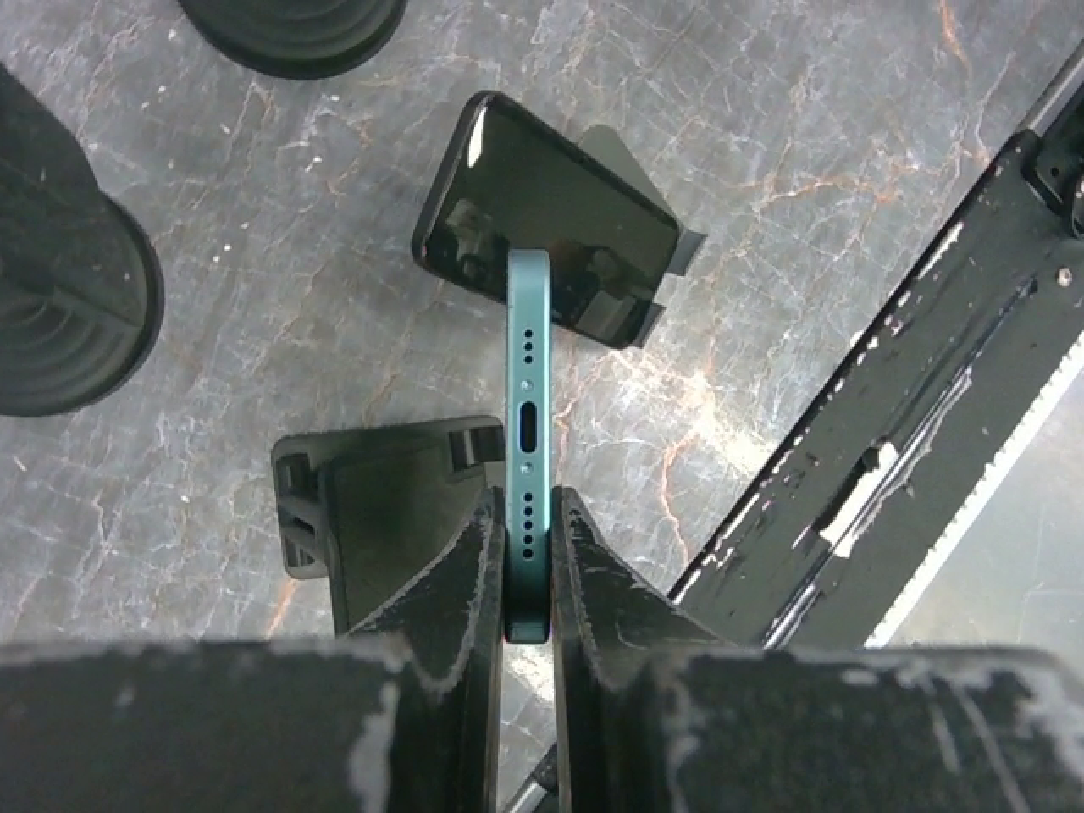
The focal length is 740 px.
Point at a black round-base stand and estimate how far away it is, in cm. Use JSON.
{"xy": [293, 38], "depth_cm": 33.8}
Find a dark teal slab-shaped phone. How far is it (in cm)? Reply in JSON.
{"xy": [527, 297], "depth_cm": 12.4}
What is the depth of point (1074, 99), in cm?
45.1
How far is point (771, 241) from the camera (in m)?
0.41
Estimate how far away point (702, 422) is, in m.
0.41
